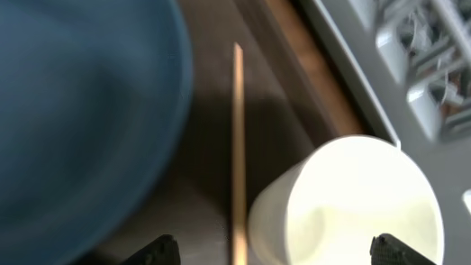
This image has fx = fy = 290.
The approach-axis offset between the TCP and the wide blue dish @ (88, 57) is 10 cm.
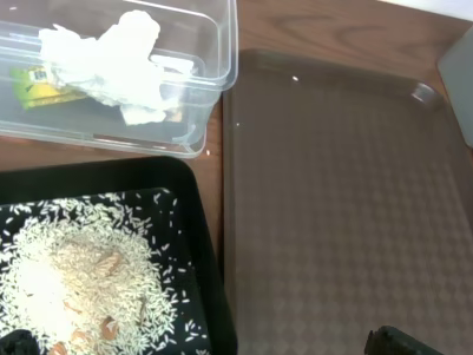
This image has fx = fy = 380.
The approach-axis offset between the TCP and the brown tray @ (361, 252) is 25 cm.
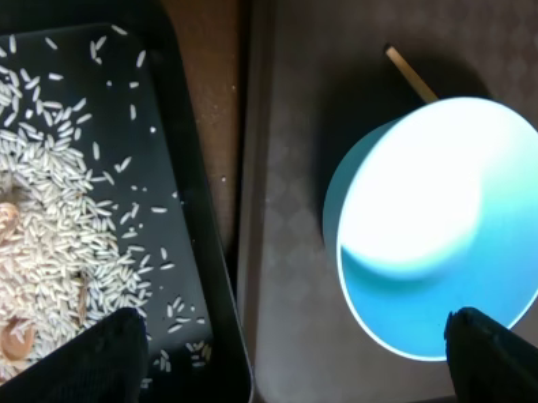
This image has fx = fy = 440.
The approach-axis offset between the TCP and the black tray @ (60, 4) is 10 cm.
